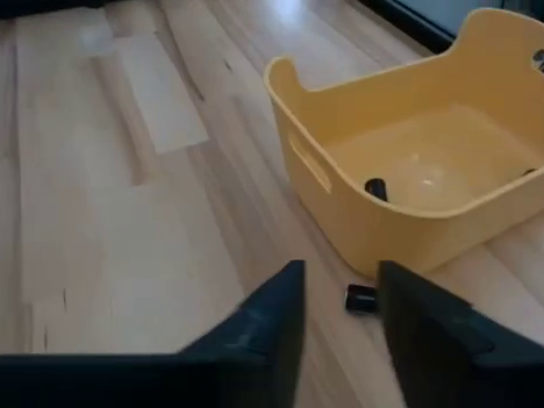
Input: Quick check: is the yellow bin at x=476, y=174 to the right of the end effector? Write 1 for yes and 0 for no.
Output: 1
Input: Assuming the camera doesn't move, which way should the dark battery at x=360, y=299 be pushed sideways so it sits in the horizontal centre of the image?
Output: left
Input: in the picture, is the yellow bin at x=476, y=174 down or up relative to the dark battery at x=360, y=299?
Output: up
